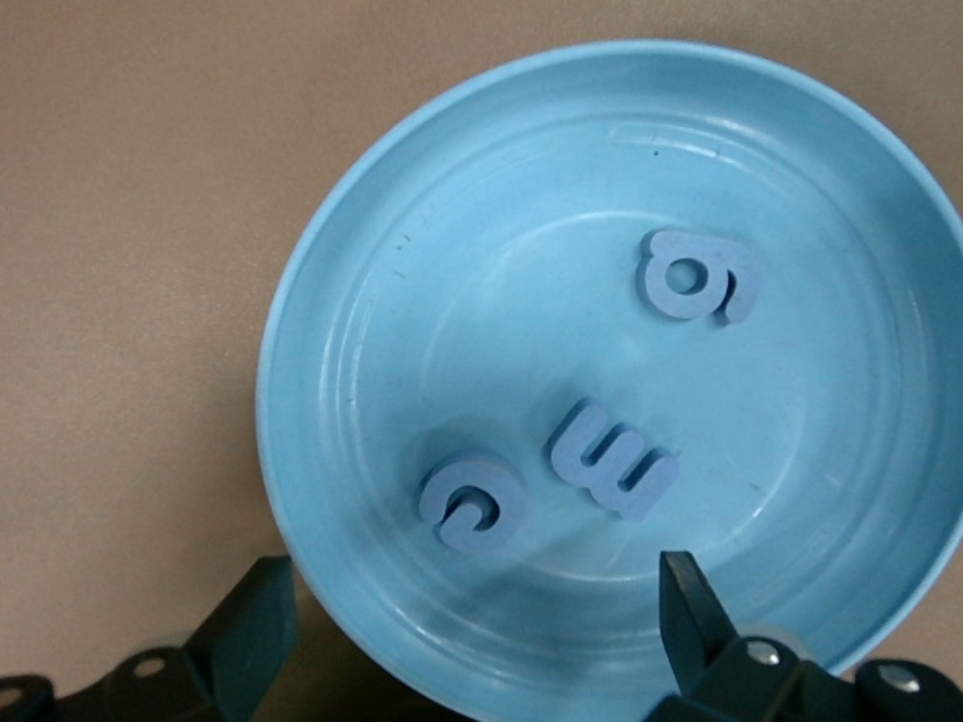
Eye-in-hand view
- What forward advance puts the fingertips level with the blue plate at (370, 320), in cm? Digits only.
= 2.0
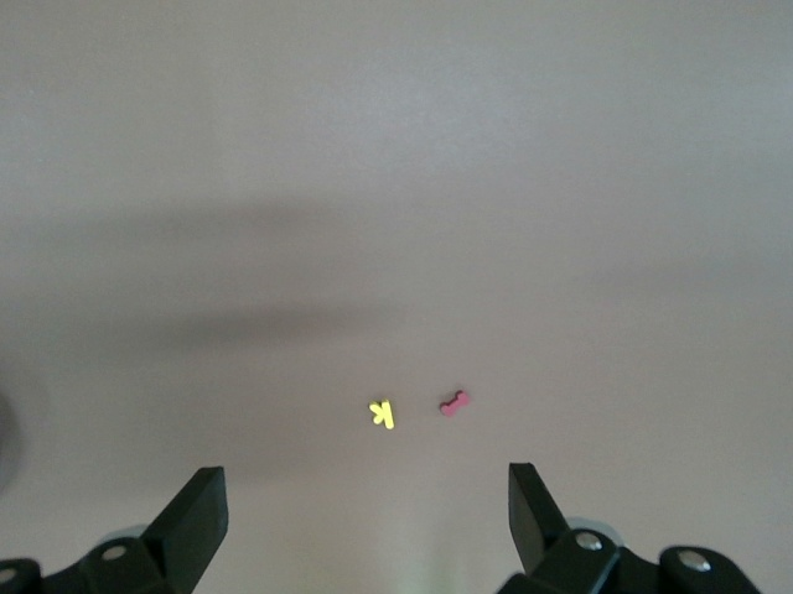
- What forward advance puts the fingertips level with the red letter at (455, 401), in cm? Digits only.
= 36.2
